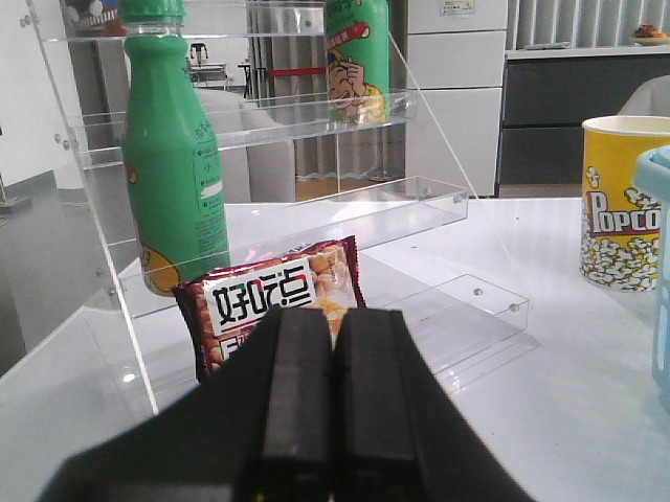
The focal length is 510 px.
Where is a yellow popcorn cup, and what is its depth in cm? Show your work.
Pixel: (618, 209)
Opposite edges: (623, 288), (626, 115)
Span in pixels = √((626 - 623)² + (288 - 115)²) = 173 px
Actual span ≈ 19.7 cm
Depth = focal length · actual span / span in pixels = 510 · 19.7 / 173 = 58.1 cm
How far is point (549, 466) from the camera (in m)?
0.343
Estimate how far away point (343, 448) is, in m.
0.072
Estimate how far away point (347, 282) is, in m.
0.395
